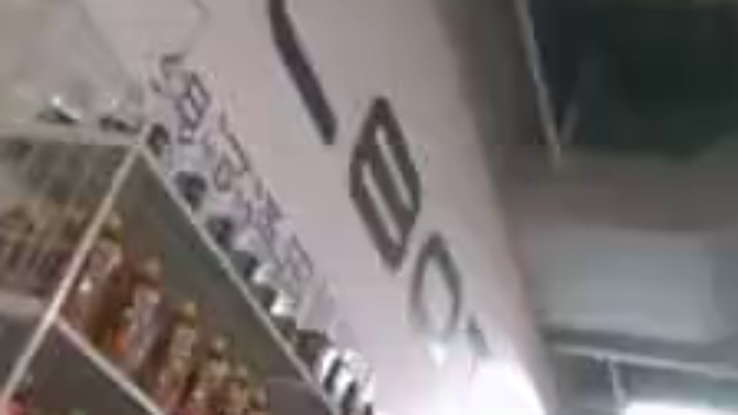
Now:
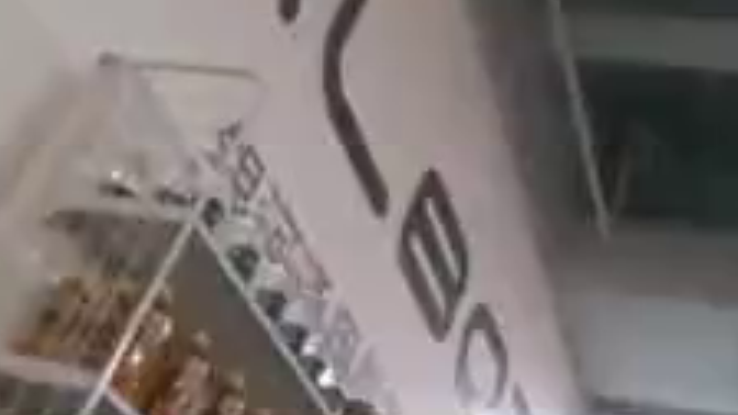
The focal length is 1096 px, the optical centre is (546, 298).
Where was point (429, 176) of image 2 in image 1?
[379, 103]
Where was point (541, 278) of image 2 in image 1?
[494, 205]
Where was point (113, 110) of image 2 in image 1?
[52, 35]
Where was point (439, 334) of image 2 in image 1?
[393, 262]
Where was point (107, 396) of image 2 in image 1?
[56, 325]
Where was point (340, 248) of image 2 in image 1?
[290, 176]
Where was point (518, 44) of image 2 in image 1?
out of view
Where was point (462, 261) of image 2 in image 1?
[414, 189]
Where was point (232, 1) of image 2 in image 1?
out of view
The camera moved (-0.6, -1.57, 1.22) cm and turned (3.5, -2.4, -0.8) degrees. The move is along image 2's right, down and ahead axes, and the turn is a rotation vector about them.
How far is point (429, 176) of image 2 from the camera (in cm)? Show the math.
Same point in image 1: (379, 103)
Lens distortion: small
Corrected for the turn = (379, 103) rotated by (-3.5, 2.4, 0.8) degrees = (429, 170)
Shift in y = 170 - 176 = -6 px, too small to triangulate
Depth by eye ≈ 359.6 cm
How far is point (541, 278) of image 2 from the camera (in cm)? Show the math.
Same point in image 1: (494, 205)
Lens distortion: small
Corrected for the turn = (494, 205) rotated by (-3.5, 2.4, 0.8) degrees = (541, 272)
Shift in y = 272 - 278 = -6 px, too small to triangulate
Depth by eye ≈ 498.3 cm
